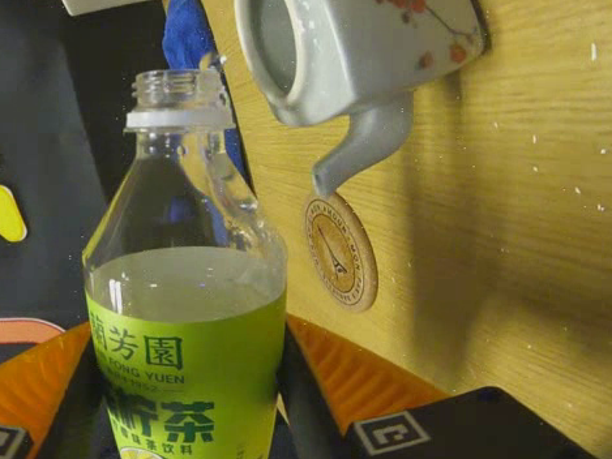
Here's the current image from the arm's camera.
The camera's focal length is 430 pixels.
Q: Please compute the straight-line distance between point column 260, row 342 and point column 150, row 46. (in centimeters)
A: 52.9cm
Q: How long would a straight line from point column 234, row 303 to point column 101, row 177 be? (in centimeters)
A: 50.6cm
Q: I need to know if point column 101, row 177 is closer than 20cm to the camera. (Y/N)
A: N
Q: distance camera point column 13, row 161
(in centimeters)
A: 45.8cm
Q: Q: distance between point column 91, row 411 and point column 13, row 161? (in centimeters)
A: 52.2cm
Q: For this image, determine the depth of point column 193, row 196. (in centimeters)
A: 9.7cm
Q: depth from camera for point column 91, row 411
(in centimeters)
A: 9.9cm
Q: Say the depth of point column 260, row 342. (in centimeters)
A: 10.6cm
